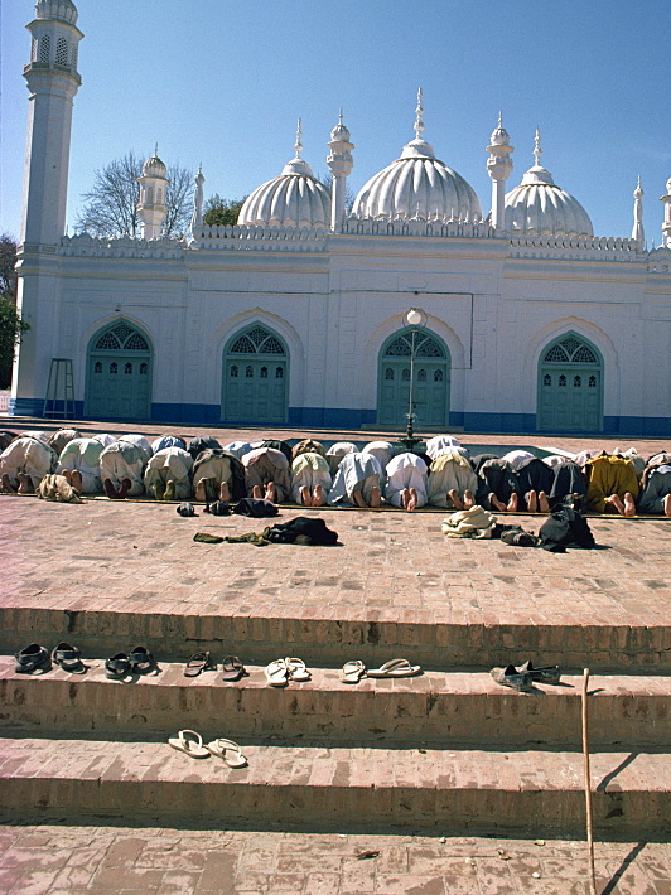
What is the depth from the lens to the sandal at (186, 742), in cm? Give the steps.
Edges: (171, 737), (209, 757)
Physical size across the line of sight ≈ 22.1 cm
Size in the image = √((209 − 171)² + (757 − 737)²) = 43 px
Focal length ≈ 750 px
Depth = focal length × physical size ÷ size in the image = 750 × 22.1 ÷ 43 = 385.5 cm
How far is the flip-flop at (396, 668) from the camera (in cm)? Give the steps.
Edges: (366, 672), (421, 670)
Physical size across the line of sight ≈ 31.5 cm
Size in the image = √((421 − 366)² + (672 − 670)²) = 55 px
Depth = focal length × physical size ÷ size in the image = 750 × 31.5 ÷ 55 = 429.5 cm
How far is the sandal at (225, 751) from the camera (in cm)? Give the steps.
Edges: (213, 740), (246, 766)
Physical size across the line of sight ≈ 21.2 cm
Size in the image = √((246 − 213)² + (766 − 740)²) = 42 px
Depth = focal length × physical size ÷ size in the image = 750 × 21.2 ÷ 42 = 378.6 cm
